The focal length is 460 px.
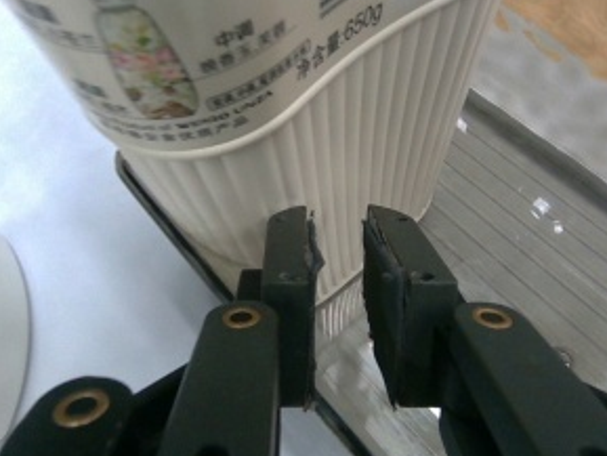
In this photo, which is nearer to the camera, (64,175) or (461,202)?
(461,202)

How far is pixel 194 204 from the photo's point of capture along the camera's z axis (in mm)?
93

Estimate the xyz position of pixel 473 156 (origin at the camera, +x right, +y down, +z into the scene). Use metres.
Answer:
(0.076, -0.032, 0.204)

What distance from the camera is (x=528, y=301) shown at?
17.6cm

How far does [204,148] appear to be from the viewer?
0.243 feet

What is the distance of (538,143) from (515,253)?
0.055m

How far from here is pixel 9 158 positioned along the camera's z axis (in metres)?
0.226

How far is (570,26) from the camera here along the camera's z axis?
6.32 inches

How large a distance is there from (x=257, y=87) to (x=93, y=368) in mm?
156

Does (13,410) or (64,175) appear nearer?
(13,410)

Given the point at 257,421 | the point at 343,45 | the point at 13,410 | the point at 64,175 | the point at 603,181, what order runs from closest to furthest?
1. the point at 257,421
2. the point at 343,45
3. the point at 13,410
4. the point at 603,181
5. the point at 64,175

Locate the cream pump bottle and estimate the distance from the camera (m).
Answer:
[274,61], 0.066 m

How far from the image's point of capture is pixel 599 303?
17.4 cm

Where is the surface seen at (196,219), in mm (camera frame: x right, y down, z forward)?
(-24, -2, 100)

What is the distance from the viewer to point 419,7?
0.083 meters

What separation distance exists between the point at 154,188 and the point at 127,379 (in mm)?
113

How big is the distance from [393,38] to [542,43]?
0.122 metres

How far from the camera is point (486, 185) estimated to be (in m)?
0.197
